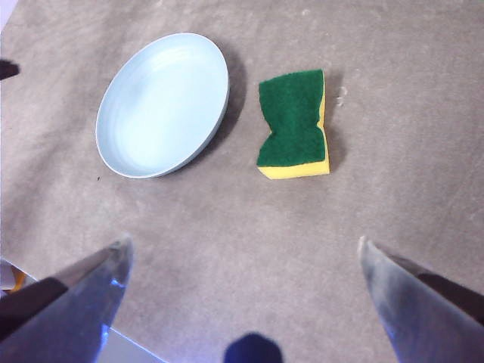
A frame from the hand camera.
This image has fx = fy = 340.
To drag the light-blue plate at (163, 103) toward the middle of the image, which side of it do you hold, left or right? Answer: right
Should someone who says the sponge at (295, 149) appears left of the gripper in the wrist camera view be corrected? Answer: yes
